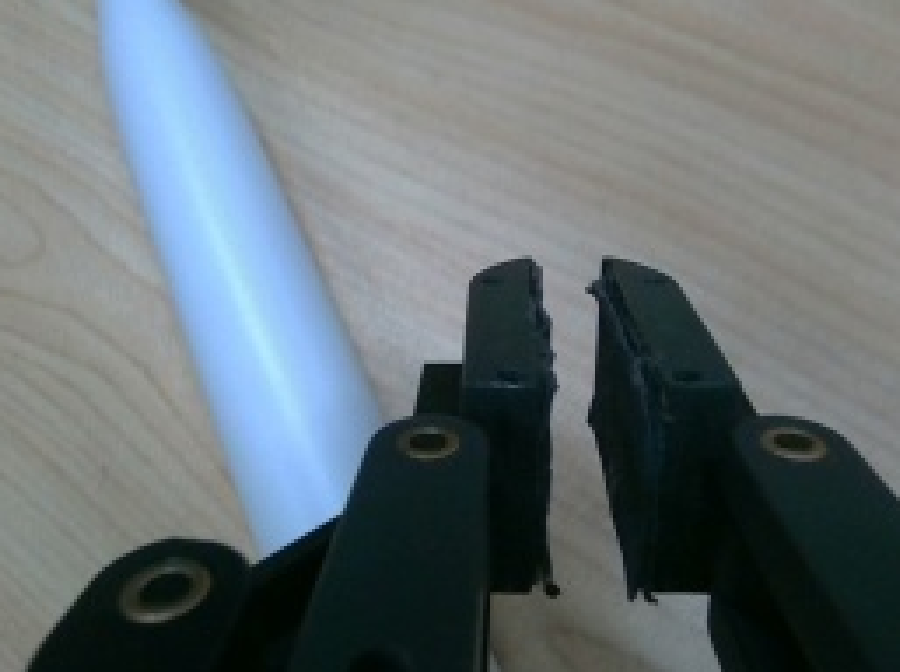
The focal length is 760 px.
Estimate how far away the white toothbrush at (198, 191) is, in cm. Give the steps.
Real size ≈ 2.5 cm
Opposite edges: (143, 212), (272, 165)
Apparent size = √((272 − 143)² + (212 − 165)²) = 137 px
Depth = focal length × real size / apparent size = 760 × 2.5 / 137 = 13.9 cm
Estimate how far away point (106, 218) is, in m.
0.15
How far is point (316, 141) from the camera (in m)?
0.16
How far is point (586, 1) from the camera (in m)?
0.17
